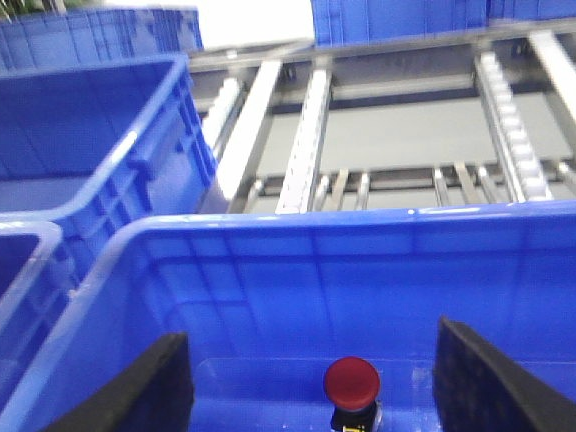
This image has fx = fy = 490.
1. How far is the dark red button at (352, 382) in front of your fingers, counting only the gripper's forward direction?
18.4 cm or so.
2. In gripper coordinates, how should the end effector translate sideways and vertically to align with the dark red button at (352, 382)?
Move 3.1 cm right and 14.8 cm down.
